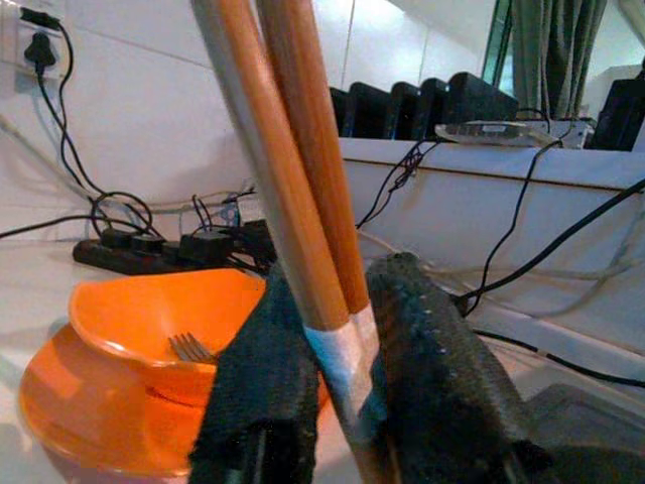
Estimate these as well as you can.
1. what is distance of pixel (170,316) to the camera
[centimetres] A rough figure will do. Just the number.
35
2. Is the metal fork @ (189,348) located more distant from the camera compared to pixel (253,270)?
no
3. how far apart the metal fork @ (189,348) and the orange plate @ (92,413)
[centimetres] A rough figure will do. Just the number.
9
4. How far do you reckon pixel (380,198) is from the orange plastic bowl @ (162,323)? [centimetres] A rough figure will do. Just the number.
40
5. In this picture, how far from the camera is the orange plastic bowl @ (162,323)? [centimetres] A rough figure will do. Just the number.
34
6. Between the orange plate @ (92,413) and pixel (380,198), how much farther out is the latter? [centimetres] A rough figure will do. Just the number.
40
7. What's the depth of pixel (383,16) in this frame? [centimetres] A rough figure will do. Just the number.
94
